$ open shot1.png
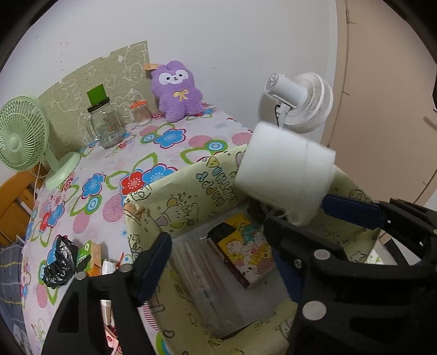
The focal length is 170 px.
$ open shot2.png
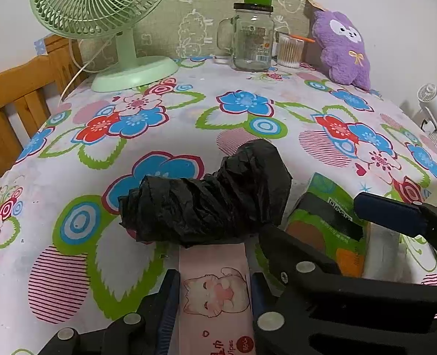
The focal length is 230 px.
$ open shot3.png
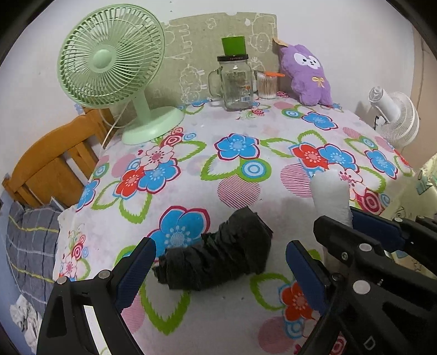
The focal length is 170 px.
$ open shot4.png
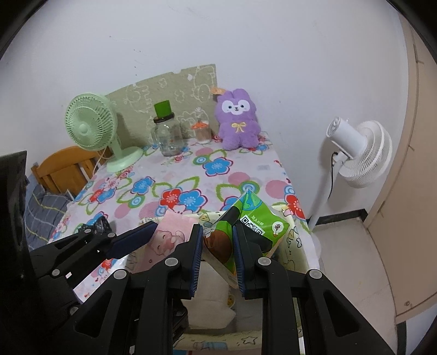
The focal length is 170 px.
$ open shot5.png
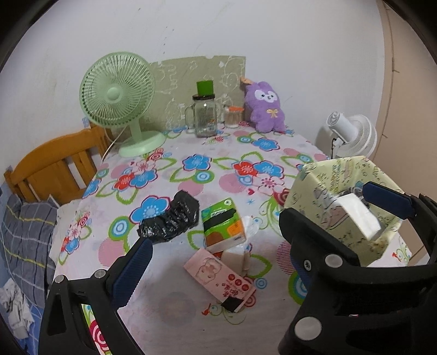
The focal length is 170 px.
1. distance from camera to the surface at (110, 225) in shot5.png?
26.7 centimeters
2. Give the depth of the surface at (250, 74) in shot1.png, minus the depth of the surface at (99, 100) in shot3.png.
34.8 centimeters
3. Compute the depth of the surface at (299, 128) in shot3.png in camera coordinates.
30.6 centimeters
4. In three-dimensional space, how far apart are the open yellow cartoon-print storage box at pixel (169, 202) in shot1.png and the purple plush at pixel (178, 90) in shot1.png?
40.1 centimeters
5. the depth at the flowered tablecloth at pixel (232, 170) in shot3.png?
24.3 centimeters
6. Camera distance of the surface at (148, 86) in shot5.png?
34.3 centimeters
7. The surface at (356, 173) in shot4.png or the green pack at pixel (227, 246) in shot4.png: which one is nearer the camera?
the green pack at pixel (227, 246) in shot4.png
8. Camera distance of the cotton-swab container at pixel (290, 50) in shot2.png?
43.5 centimeters
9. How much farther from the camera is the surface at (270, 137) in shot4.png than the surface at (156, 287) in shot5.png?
46.3 centimeters
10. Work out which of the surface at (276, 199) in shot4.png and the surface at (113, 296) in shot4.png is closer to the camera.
the surface at (113, 296) in shot4.png
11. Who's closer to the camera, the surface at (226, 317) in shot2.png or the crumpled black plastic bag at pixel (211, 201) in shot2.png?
the surface at (226, 317) in shot2.png
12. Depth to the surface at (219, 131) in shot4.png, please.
53.4 centimeters
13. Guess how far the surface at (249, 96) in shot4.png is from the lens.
54.6 centimeters
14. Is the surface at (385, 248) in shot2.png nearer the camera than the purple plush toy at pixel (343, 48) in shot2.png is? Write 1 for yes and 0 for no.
1
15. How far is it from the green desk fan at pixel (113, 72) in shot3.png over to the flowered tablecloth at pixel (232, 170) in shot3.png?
26.4 centimeters
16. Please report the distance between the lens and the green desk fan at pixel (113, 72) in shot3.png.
20.8 centimeters
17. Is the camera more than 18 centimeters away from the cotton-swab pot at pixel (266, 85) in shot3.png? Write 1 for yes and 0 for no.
1
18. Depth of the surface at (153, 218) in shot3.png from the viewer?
20.1 centimeters
